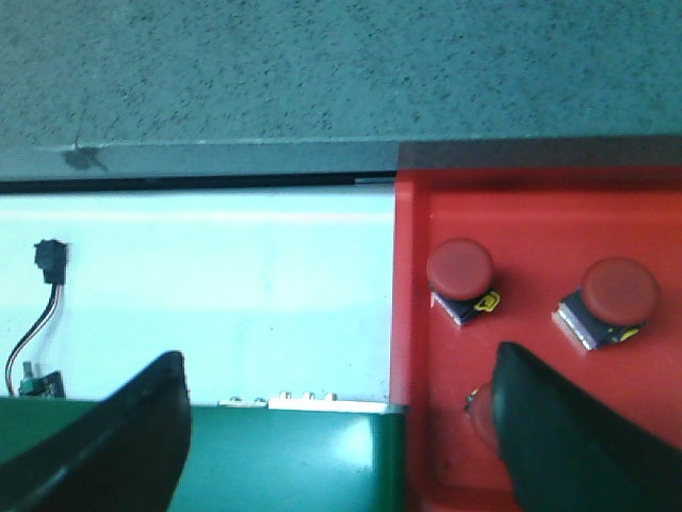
1. The camera defines the axes x right, y down, z forward. What's the position of the small black connector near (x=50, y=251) relative to it in cm?
(-23.9, 0.6, 44.1)
2. Report the 3D vector pointing from the gripper's fingertips to the red button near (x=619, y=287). Axes: x right, y down, z forward. Units: cm.
(14.8, -0.9, 16.7)
